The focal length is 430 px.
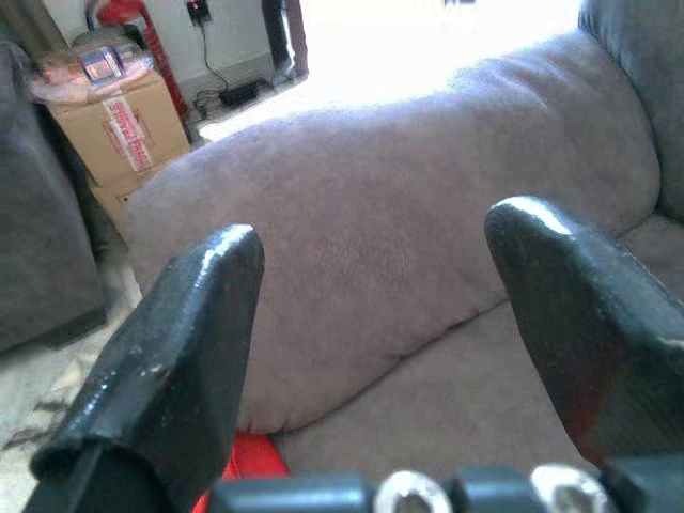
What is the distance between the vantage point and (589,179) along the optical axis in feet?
1.416

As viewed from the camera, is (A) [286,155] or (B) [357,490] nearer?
(B) [357,490]

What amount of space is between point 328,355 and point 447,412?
0.109 meters

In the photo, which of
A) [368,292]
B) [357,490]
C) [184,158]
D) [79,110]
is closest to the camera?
[357,490]

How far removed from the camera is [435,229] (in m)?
0.362

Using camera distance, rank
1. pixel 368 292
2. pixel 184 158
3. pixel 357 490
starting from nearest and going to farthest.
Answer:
pixel 357 490, pixel 368 292, pixel 184 158

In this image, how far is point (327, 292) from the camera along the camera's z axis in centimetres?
32.6

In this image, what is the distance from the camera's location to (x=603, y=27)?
0.527 metres

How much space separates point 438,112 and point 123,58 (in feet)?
2.660

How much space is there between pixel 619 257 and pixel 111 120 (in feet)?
3.355

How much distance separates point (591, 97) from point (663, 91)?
8.3cm

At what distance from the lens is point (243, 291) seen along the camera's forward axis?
0.084 metres

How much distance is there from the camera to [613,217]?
44.3cm

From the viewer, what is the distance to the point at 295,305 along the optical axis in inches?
12.59

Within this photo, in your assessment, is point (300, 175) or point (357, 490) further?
point (300, 175)

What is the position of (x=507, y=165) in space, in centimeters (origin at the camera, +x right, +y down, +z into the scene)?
(15.6, -8.5, 40.0)

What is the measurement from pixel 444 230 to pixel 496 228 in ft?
0.885

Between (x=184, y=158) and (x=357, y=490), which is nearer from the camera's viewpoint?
(x=357, y=490)

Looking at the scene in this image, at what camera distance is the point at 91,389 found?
2.26 inches

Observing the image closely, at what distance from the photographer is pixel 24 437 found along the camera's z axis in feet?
2.705

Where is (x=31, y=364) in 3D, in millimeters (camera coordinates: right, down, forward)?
(-693, 245, 936)

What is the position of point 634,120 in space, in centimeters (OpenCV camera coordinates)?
(32.3, -15.0, 46.4)

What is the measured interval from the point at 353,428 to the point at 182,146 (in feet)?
2.824
